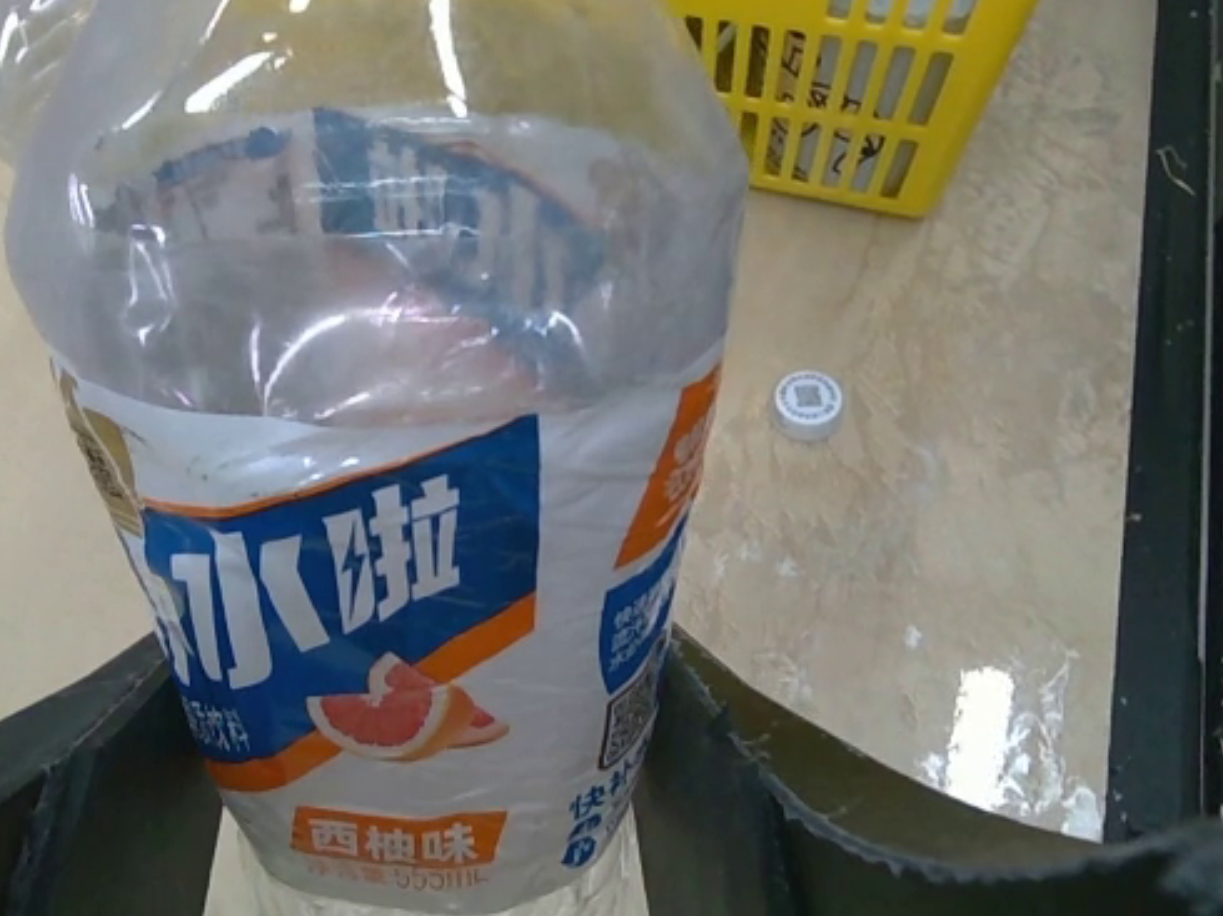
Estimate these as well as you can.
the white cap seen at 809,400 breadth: 30 millimetres
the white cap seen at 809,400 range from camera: 432 millimetres
